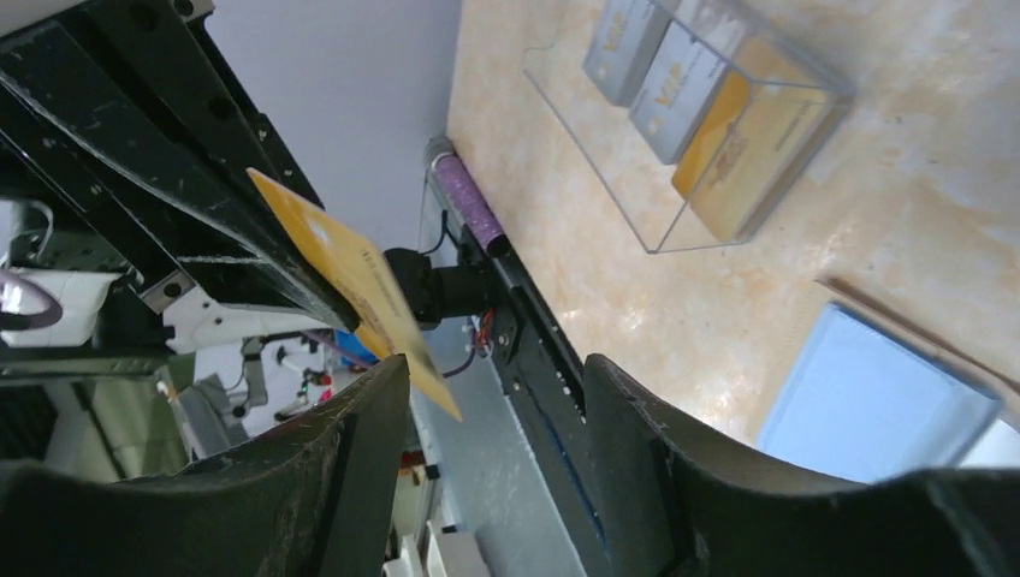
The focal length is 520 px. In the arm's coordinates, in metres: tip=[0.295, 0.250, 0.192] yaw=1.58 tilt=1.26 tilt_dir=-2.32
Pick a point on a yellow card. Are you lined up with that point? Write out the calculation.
Yellow card: at (345, 257)
Spot straight below the gripper: (872, 317)
Error right in the image ≈ -0.016 m
Error up in the image ≈ 0.030 m
Image right, in the arm's axes = (cos(yaw), sin(yaw)) = (cos(1.58), sin(1.58)) = (-0.009, 1.000)
Image up, in the arm's axes = (-sin(yaw), cos(yaw)) = (-1.000, -0.009)
Move = error right × image right + error up × image up = -0.016 × (-0.009, 1.000) + 0.030 × (-1.000, -0.009) = (-0.030, -0.016) m
Goal = tip + move = (0.295, 0.250) + (-0.030, -0.016) = (0.265, 0.234) m
Length of the move = √((-0.030)² + (-0.016)²) = 0.034 m
Lined up (within 0.02 m)? 0.034 ≥ 0.02, so no
